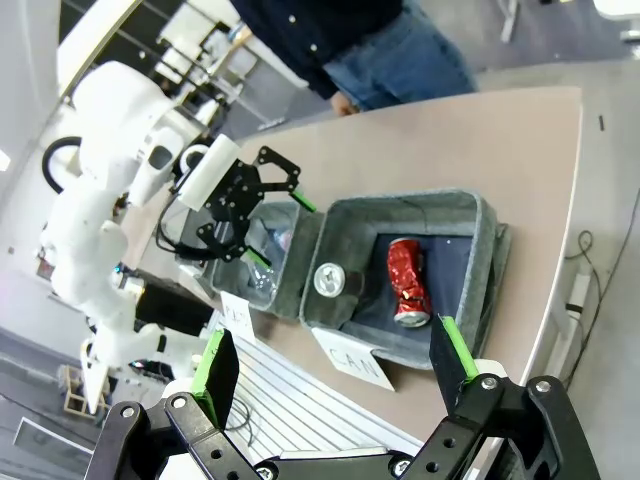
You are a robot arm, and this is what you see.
### What depth would a depth sensor at the camera report for the spot at (522,370)? Report lengths in centimetres. A rough figure will do.
36 cm

### Need the closer of the spot at (465,268) and the spot at (334,249) to the camera.
The spot at (465,268)

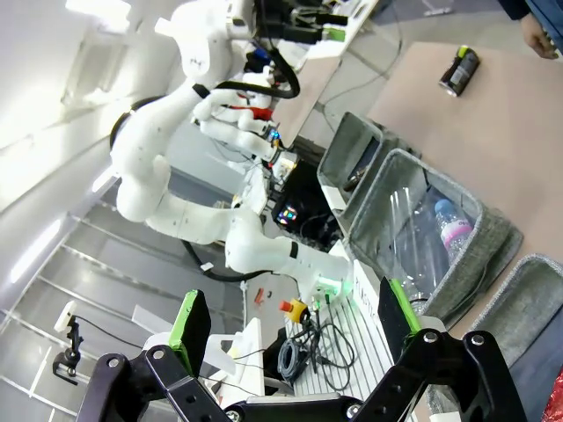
### What depth would a depth sensor at the camera report for the spot at (458,164)? Report lengths in centimetres. A rough figure will do.
54 cm

### Need the closer of the spot at (522,248) and the spot at (496,381) to the camera.
The spot at (496,381)

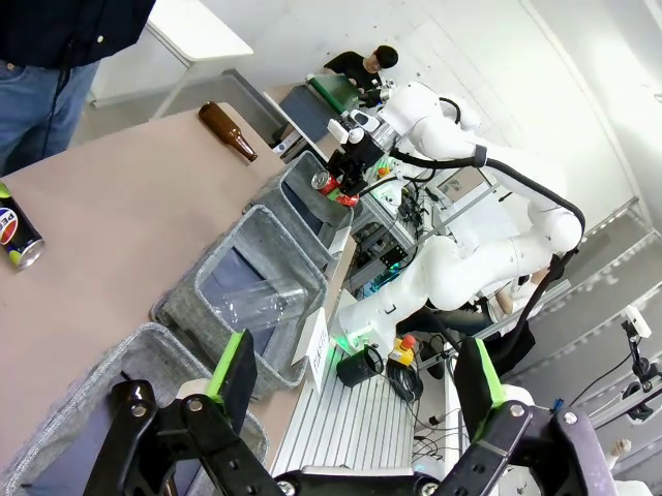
### What depth would a depth sensor at the camera report for the spot at (442,468)? Report lengths in centimetres. A rough figure will do.
88 cm

### Need the closer of the spot at (389,420) and the spot at (576,313) to the camera.
The spot at (389,420)

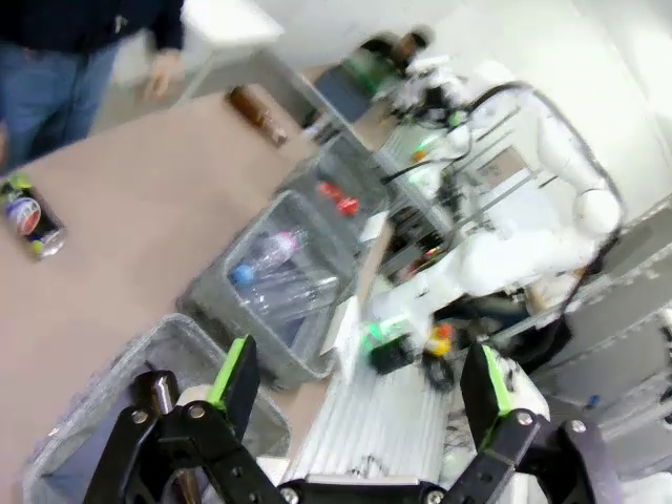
### What depth would a depth sensor at the camera report for the spot at (47,363)? Report lengths in centimetres. A rough figure will do.
31 cm

### Need the closer of the spot at (468,200) and the spot at (368,454) to the camera.
The spot at (368,454)

